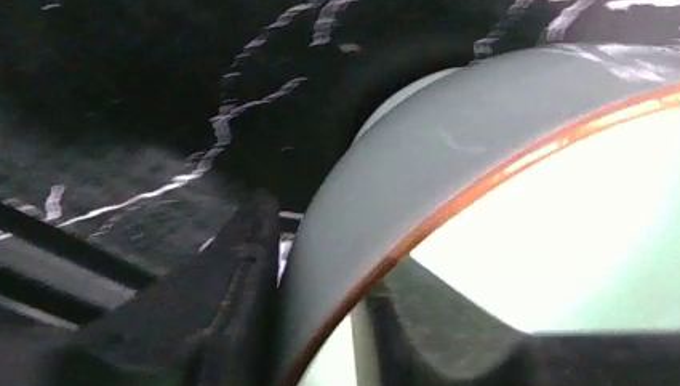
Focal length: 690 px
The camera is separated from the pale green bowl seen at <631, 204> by 6.7 inches.
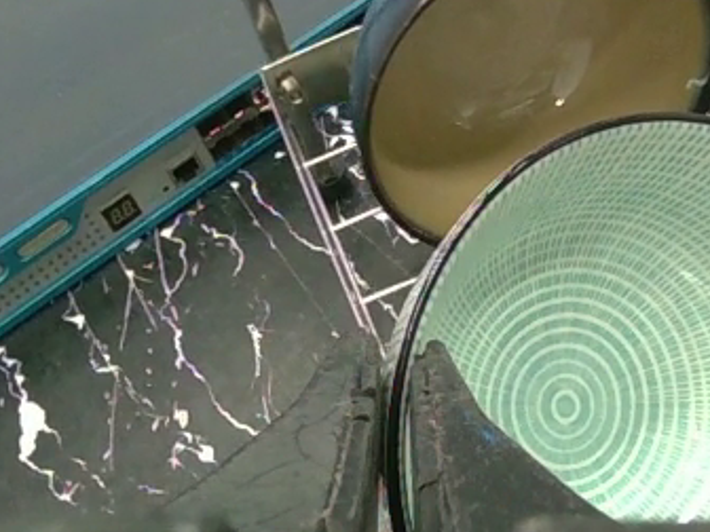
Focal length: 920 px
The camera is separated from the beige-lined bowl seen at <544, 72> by 11.1 inches.
